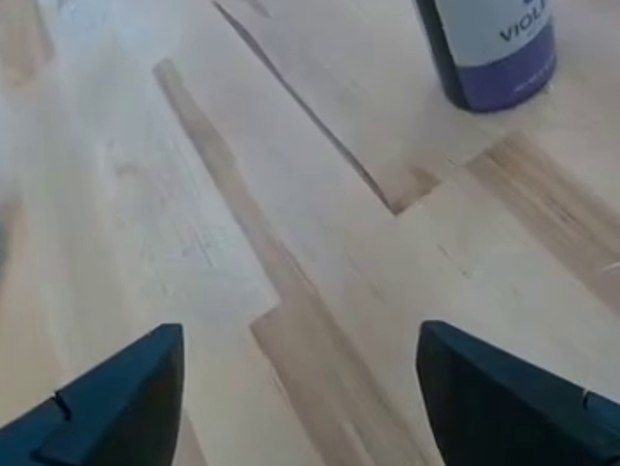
The range from the camera to the dark bottle at 487,18 is 15.3 centimetres.
Pixel 190,111 sits 24.7 centimetres from the camera.
Seen from the camera, pixel 232,99 lies at a depth of 23.9 centimetres.
The nearer to the camera, of pixel 58,150 and pixel 485,148, is pixel 485,148.
In this image, the depth of pixel 533,113 is roughly 17.7 centimetres.
As the crow flies, the dark bottle at 487,18 to pixel 434,111 is 4.3 centimetres.
The depth of pixel 352,190 is 19.1 centimetres.
